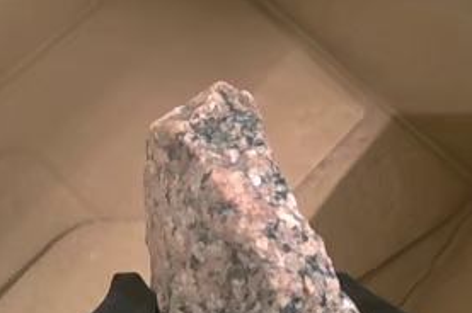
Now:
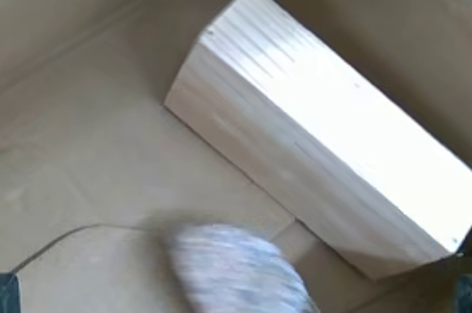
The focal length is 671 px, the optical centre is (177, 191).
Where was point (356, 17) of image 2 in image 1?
out of view
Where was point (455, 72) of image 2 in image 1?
[434, 5]
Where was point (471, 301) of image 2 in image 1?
on the gripper
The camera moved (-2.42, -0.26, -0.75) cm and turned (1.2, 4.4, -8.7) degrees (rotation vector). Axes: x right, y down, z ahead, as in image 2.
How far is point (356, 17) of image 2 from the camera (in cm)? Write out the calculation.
In image 1: out of view, so can't triangulate
Depth ≈ 28.6 cm
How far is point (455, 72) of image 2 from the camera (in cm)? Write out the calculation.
In image 1: (434, 5)
Lens distortion: small
Without the rotation = (434, 5) rotated by (-1.2, -4.4, 8.7) degrees = (399, 61)
Parallax in x = 399 - 455 = -56 px
Pixels from centre = 399 - 177 = 222 px
Depth = (focal length × move right - pixels from centre × move ahead) / parallax = (671 × (-2.42) - 222 × (-0.75)) / (-56) = (-1623.82 - (-166.5)) / (-56) = -1457.32 / (-56) = 26.0 cm
